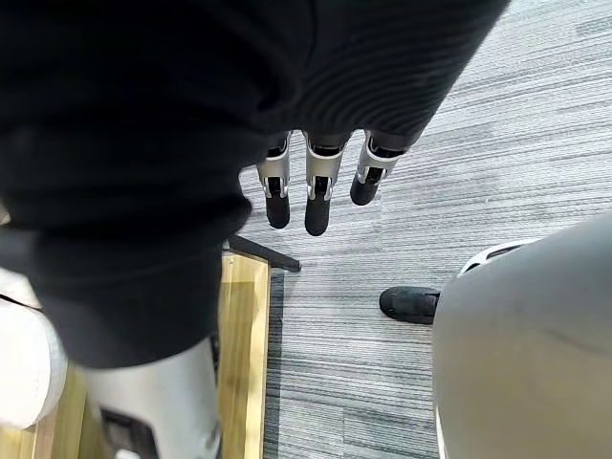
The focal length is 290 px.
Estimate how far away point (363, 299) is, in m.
0.568
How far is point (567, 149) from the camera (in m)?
0.481
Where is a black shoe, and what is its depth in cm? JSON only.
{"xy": [411, 305], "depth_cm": 50.6}
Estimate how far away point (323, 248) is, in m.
0.625
